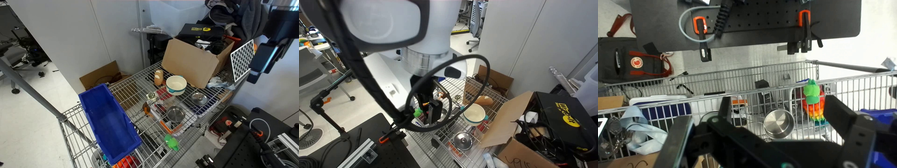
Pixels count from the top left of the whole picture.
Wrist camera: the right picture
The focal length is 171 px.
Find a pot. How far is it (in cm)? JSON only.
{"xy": [779, 125], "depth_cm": 52.9}
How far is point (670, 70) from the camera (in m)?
1.157
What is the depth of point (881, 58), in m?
1.349
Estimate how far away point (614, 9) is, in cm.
106.1
